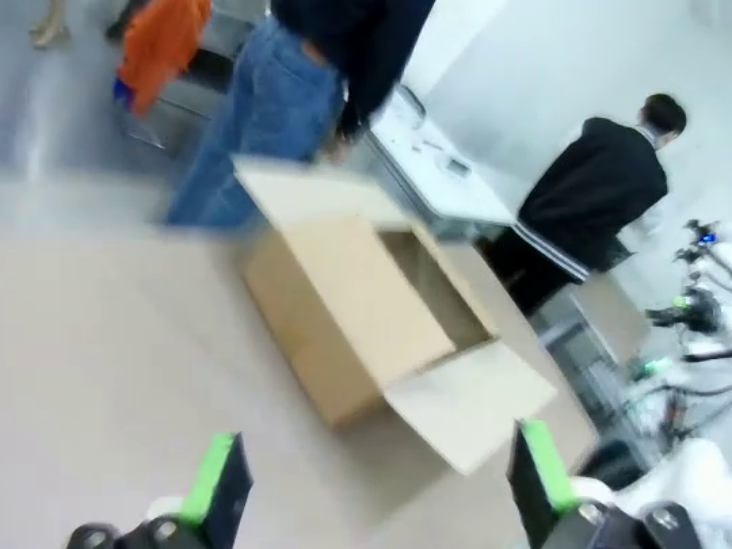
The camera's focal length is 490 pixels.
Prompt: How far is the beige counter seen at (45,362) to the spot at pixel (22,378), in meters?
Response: 0.030 meters

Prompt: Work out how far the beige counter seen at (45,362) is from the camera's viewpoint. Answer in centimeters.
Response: 38.3 centimeters

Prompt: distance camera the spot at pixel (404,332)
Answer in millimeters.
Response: 562 millimeters

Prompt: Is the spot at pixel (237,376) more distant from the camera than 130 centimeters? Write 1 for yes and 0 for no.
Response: 0

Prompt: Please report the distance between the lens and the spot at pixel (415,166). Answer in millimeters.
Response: 1369 millimeters

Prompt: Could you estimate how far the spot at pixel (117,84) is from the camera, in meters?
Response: 1.768 meters

